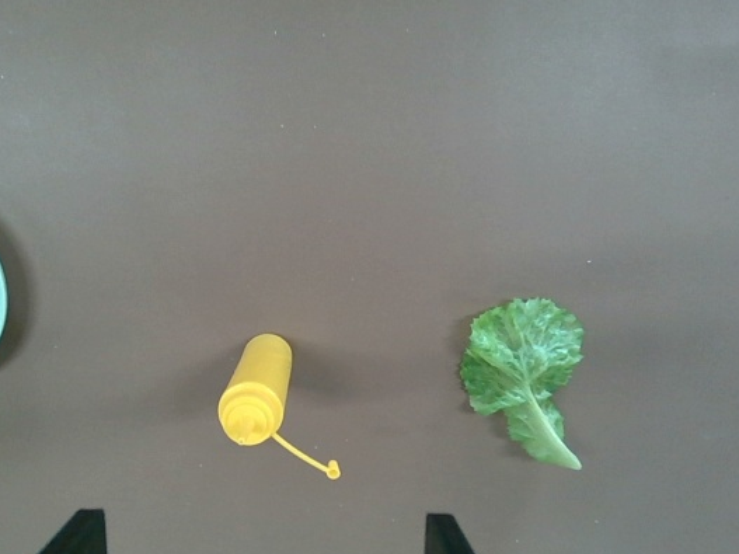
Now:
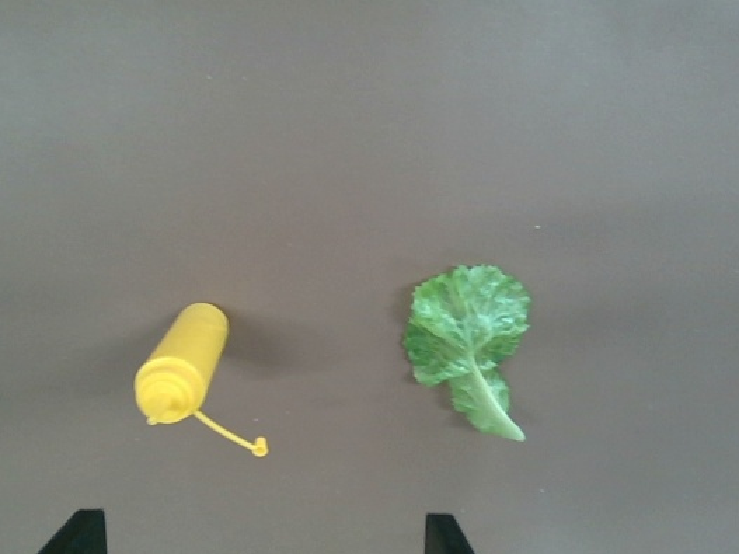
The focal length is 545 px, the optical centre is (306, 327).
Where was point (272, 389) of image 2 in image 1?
[332, 417]
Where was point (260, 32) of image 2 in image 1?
[330, 86]
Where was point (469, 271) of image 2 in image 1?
[524, 304]
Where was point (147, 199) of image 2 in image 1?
[221, 237]
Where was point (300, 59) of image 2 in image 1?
[366, 109]
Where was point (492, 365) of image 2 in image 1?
[547, 394]
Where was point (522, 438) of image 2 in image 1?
[578, 466]
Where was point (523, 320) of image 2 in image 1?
[577, 351]
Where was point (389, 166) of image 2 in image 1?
[447, 205]
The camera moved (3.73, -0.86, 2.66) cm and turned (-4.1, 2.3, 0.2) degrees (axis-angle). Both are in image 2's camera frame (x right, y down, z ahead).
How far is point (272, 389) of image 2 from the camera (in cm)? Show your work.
Match in image 1: (332, 417)
Lens distortion: small
Corrected for the turn = (332, 417) rotated by (4.1, -2.3, -0.2) degrees = (310, 377)
Disparity in x = 310 − 272 = 38 px
Pixels from centre = 310 − 306 = 4 px
Depth = (focal length × move right − pixels from centre × move ahead) / disparity = (545 × 3.73 − 4 × 2.66) / 38 = (2032.85 − 10.64) / 38 = 2022.21 / 38 = 53.2 cm
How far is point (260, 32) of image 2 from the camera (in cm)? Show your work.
Match in image 1: (330, 86)
Lens distortion: small
Corrected for the turn = (330, 86) rotated by (4.1, -2.3, -0.2) degrees = (308, 38)
Disparity in x = 308 − 260 = 48 px
Pixels from centre = 308 − 306 = 2 px
Depth = (focal length × move right − pixels from centre × move ahead) / disparity = (545 × 3.73 − 2 × 2.66) / 48 = (2032.85 − 5.32) / 48 = 2027.53 / 48 = 42.2 cm
